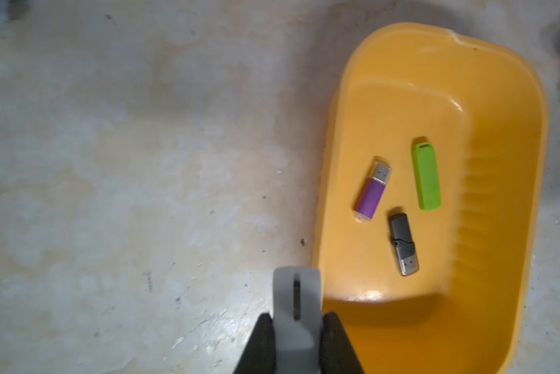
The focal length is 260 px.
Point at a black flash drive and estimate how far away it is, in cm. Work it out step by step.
Pixel: (403, 244)
Opposite edges: (395, 214), (411, 274)
Span in the image = sqrt((411 - 395)**2 + (274 - 214)**2) = 62 px
True span ~ 5.6 cm
Distance from the camera = focal length * true span / span in the image = 260 * 5.6 / 62 = 23.5 cm
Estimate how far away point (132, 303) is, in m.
0.21
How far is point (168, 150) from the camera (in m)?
0.21
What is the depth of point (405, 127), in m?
0.24
